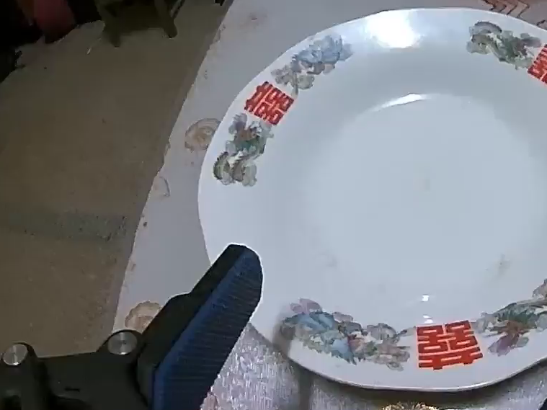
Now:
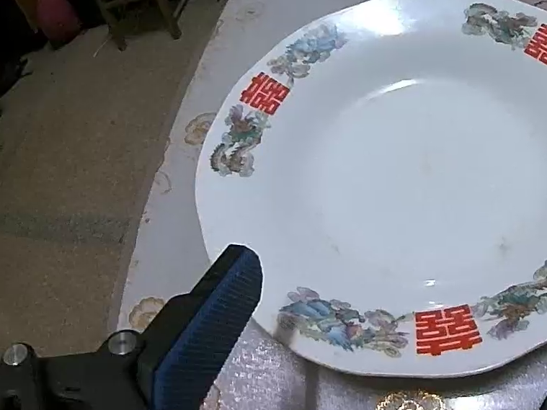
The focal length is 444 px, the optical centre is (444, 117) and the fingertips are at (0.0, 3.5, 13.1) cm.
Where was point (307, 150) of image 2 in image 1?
[309, 161]
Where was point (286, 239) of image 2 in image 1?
[285, 250]
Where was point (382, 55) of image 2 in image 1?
[386, 69]
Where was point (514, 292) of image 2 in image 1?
[514, 310]
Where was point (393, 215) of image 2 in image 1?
[393, 230]
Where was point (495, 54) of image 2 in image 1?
[499, 73]
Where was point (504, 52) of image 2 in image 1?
[508, 71]
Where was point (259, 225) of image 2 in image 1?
[261, 235]
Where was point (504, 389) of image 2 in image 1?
[500, 403]
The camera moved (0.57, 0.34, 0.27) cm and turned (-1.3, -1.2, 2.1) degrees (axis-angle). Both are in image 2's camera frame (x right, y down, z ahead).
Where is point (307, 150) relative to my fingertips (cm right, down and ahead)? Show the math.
In image 1: (309, 161)
Lens distortion: small
Corrected for the turn = (309, 161) rotated by (1.3, 1.2, -2.1) degrees = (321, 155)
Parallax in x = 321 - 307 = 14 px
Pixels from centre = 321 - 444 = -123 px
Depth = (focal length · move right - pixels from centre · move ahead) / parallax = (444 · 0.57 - (-123) · 0.27) / 14 = (253.08 - (-33.21)) / 14 = 286.29 / 14 = 20.4 cm
Right of the camera ≈ -6.5 cm
Down from the camera ≈ 1.5 cm
From the fingertips = (right, down, depth) - fingertips = (-6.5, 1.5, 20.4) - (0.0, 3.5, 13.1) = (-6.5, -2.0, 7.3) cm
Would the fingertips close on that exact spot? no
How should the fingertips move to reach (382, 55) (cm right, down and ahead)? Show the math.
In image 1: (386, 69)
Lens distortion: small
Corrected for the turn = (386, 69) rotated by (1.3, 1.2, -2.1) degrees = (393, 61)
Parallax in x = 393 - 382 = 11 px
Pixels from centre = 393 - 444 = -51 px
Depth = (focal length · move right - pixels from centre · move ahead) / parallax = (444 · 0.57 - (-51) · 0.27) / 11 = (253.08 - (-13.77)) / 11 = 266.85 / 11 = 24.3 cm
Right of the camera = (x - centre x) · depth / focal length = (382 - 444) · 24.3 / 444 = -3.4 cm
Down from the camera = (y - centre y) · depth / focal length = (55 - 117) · 24.3 / 444 = -3.4 cm
From the fingertips = (right, down, depth) - fingertips = (-3.4, -3.4, 24.3) - (0.0, 3.5, 13.1) = (-3.4, -6.9, 11.2) cm
Would the fingertips close on that exact spot? no
